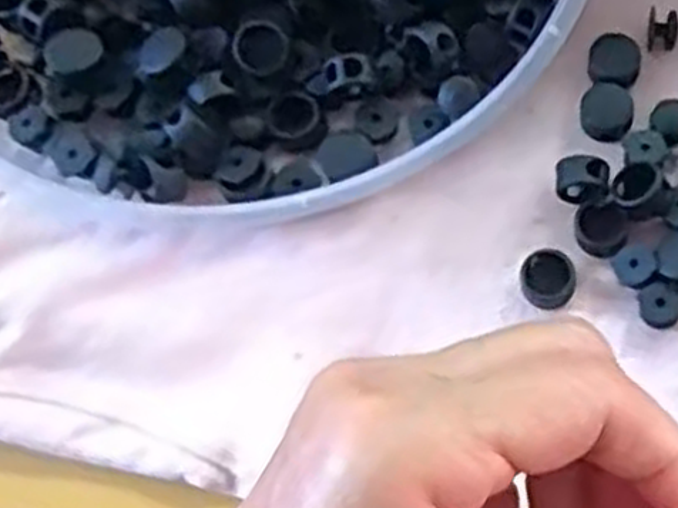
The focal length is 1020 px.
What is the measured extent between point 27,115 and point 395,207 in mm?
117

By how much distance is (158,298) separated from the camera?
0.337 m

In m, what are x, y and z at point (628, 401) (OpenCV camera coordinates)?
(0.055, 0.028, 0.188)

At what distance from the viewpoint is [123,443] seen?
1.054 feet

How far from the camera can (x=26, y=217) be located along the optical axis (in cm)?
35.4

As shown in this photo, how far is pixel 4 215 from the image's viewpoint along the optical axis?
0.354 metres

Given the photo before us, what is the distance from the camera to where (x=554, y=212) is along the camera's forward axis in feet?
1.054

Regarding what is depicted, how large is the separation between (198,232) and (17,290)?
2.15 inches

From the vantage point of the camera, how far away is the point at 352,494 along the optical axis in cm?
17.8

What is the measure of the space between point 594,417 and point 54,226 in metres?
0.217

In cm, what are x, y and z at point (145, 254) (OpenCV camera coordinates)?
(-5.6, 0.1, 34.2)

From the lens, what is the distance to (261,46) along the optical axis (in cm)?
33.9

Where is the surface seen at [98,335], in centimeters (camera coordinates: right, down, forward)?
(-6.9, 2.5, 33.4)

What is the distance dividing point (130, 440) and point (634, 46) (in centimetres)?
19.7

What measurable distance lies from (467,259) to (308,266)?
4.9 centimetres

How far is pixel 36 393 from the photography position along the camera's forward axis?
33.1cm

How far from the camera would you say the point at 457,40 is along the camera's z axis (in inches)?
12.70

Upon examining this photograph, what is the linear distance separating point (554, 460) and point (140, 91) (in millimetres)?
213
